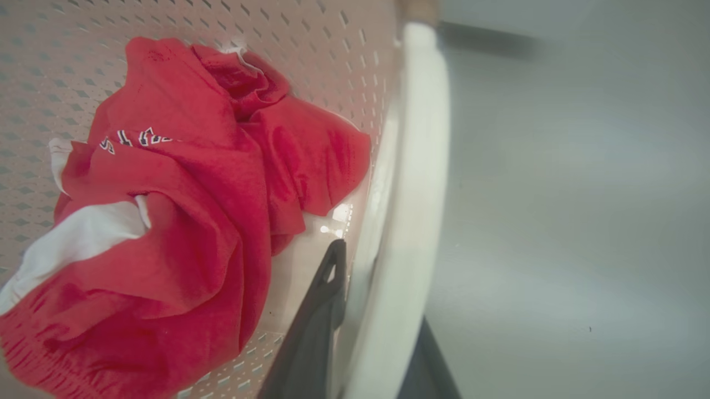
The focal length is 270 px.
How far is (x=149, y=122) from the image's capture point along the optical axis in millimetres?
145
